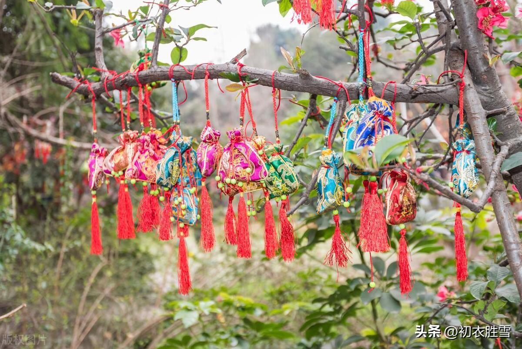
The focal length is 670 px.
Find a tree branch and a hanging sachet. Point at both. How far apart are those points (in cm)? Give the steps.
Tree branch: at (263, 78), depth ≈ 95.7 cm
Hanging sachet: at (462, 174), depth ≈ 90.4 cm
Difference across the image ≈ 30.2 cm
Depth difference = 95.7 - 90.4 = 5.3 cm
Total distance = √(difference across the image² + depth difference²) = √(30.2² + 5.3²) = 30.7 cm
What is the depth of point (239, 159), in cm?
92.3
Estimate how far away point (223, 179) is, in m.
0.930
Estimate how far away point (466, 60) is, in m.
0.949
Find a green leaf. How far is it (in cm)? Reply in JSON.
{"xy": [194, 29], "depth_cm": 104.0}
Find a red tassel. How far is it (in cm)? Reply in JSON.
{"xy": [459, 246], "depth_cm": 90.3}
